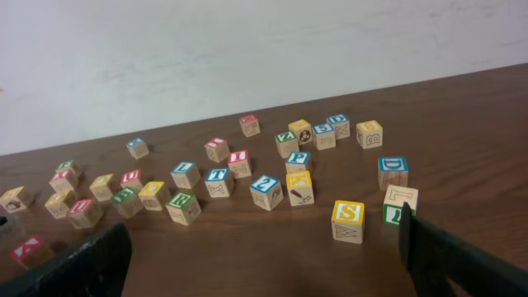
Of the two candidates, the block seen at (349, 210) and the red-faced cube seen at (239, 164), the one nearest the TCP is the block.
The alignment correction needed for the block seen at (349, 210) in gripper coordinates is 0.090 m to the right and 0.104 m down.
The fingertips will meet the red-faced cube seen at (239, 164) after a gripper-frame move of 0.035 m to the left, 0.119 m down and 0.284 m forward.
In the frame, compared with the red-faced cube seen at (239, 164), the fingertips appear lower.
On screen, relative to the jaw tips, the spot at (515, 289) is lower.
